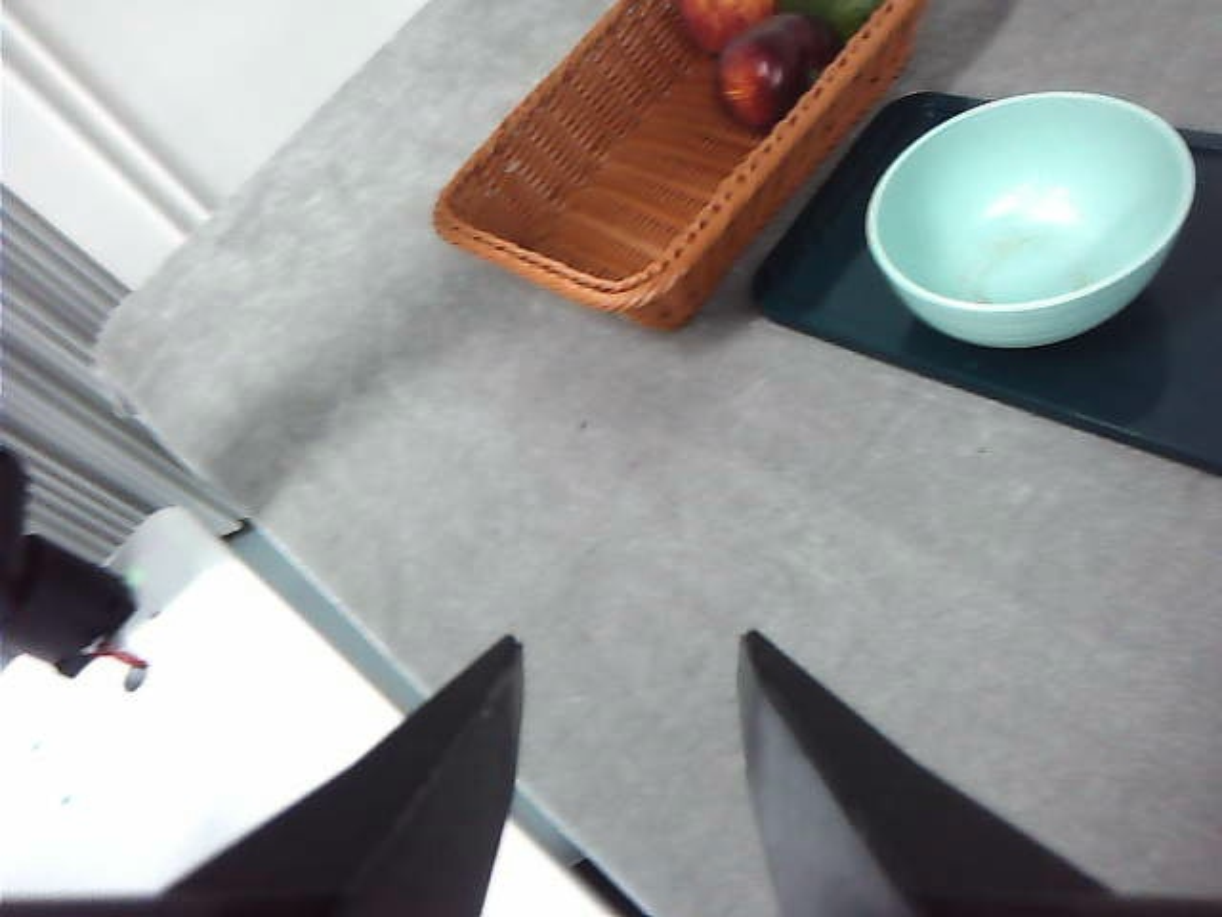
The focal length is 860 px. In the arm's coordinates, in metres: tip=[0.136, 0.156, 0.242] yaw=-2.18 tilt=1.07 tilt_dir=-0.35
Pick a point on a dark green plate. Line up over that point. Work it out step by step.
Dark green plate: pixel (1135, 381)
Going straight down, the gripper lands at: (911, 916)
Error right in the picture ≈ 0.125 m
Error up in the picture ≈ 0.185 m
Picture right, in the arm's axes = (cos(yaw), sin(yaw)) = (cos(-2.18), sin(-2.18)) = (-0.572, -0.820)
Picture up, in the arm's axes = (-sin(yaw), cos(yaw)) = (0.820, -0.572)
Move = error right × picture right + error up × picture up = 0.125 × (-0.572, -0.820) + 0.185 × (0.820, -0.572) = (0.080, -0.208) m
Goal = tip + move = (0.136, 0.156) + (0.080, -0.208) = (0.216, -0.052) m
Length of the move = √(0.080² + (-0.208)²) = 0.223 m
Already lined up (within 0.02 m)? 0.223 ≥ 0.02, so no
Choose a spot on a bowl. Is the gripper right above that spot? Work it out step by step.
Bowl: pixel (1020, 224)
Going straight down, the gripper lands at: (911, 916)
Error right in the picture ≈ 0.107 m
Error up in the picture ≈ 0.281 m
Picture right, in the arm's axes = (cos(yaw), sin(yaw)) = (cos(-2.18), sin(-2.18)) = (-0.572, -0.820)
Picture up, in the arm's axes = (-sin(yaw), cos(yaw)) = (0.820, -0.572)
Move = error right × picture right + error up × picture up = 0.107 × (-0.572, -0.820) + 0.281 × (0.820, -0.572) = (0.169, -0.248) m
Goal = tip + move = (0.136, 0.156) + (0.169, -0.248) = (0.305, -0.092) m
Length of the move = √(0.169² + (-0.248)²) = 0.300 m
Lined up (within 0.02 m)? 0.300 ≥ 0.02, so no
